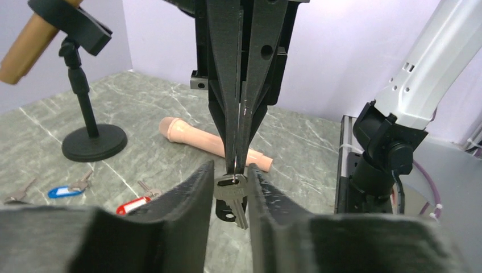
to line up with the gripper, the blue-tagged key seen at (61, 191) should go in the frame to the right.
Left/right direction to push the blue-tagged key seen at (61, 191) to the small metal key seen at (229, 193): right.
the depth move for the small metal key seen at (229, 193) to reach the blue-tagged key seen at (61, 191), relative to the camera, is farther
